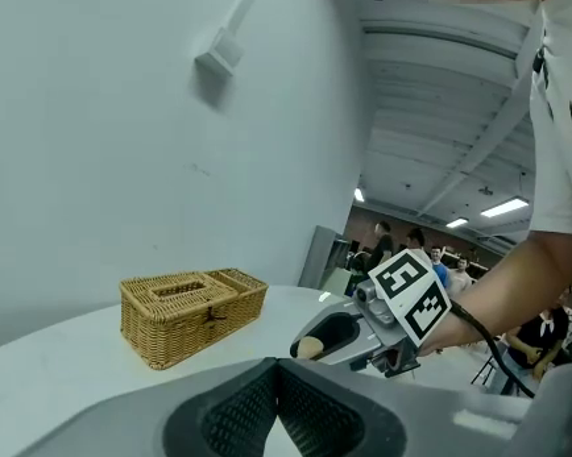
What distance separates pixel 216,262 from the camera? 21.4 inches
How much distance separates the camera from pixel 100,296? 10.6 inches
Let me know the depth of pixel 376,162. 140.7 inches
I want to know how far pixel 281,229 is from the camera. 34.0 inches
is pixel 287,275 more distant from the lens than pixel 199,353 yes
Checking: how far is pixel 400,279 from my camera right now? 7.7 inches
